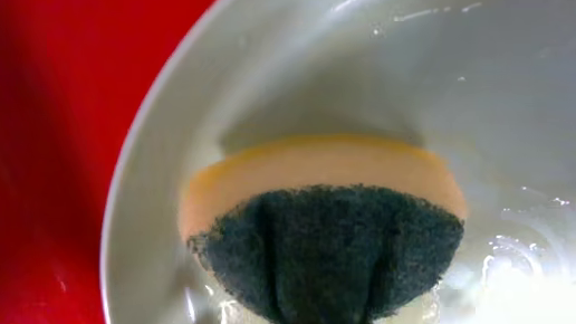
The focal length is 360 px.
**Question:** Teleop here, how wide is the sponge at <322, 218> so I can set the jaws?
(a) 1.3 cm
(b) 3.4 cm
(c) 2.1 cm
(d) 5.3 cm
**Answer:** (d)

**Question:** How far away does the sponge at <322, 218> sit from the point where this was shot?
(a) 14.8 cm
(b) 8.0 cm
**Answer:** (b)

